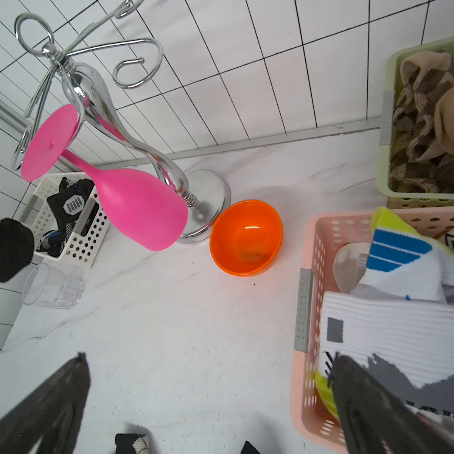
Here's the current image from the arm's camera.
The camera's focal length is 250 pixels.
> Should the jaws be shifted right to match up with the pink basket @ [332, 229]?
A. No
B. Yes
B
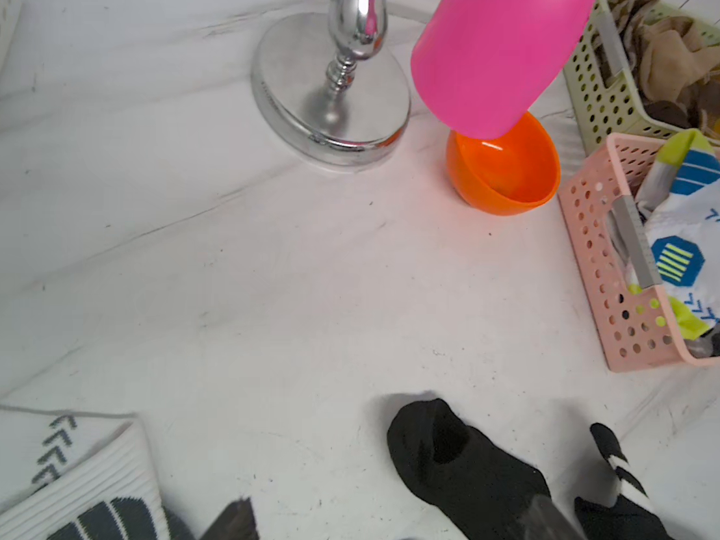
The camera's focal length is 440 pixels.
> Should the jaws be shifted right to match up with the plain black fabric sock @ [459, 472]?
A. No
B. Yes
B
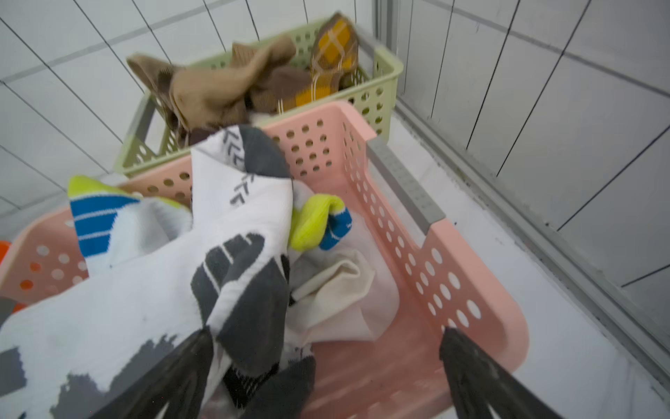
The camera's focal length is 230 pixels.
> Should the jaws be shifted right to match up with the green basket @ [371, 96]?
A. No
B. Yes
B
